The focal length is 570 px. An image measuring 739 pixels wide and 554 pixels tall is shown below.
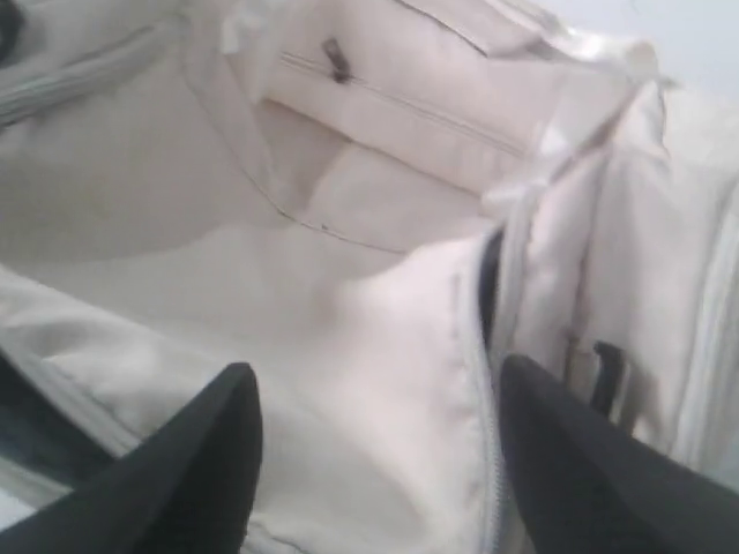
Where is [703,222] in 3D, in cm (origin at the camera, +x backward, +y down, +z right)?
(-19.6, -1.1, 11.5)

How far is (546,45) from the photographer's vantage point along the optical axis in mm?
383

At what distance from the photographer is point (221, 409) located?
3.67 inches

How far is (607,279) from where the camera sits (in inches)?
8.57

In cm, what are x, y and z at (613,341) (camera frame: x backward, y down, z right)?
(-21.0, 3.1, 9.0)

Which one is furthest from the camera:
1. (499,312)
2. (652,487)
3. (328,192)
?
(328,192)

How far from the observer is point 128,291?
322mm

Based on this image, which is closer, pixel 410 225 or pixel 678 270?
pixel 678 270

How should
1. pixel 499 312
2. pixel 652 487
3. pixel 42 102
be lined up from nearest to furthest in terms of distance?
pixel 652 487, pixel 499 312, pixel 42 102

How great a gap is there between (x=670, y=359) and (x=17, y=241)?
29.2 cm

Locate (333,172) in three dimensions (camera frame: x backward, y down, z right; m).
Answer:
(-0.383, -0.056, -0.023)

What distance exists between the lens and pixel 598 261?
0.222m

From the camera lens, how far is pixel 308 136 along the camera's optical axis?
15.47 inches

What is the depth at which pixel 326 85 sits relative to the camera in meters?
0.392

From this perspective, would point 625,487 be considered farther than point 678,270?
No

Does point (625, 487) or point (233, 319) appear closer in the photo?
point (625, 487)

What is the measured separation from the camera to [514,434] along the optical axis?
0.094 metres

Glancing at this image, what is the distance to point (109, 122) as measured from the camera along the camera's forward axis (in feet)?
0.979

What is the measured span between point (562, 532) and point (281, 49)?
0.364 meters

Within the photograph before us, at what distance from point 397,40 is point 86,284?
0.242 metres

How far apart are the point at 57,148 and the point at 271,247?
130 millimetres

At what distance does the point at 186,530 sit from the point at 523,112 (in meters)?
0.327

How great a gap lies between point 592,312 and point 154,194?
24.6cm
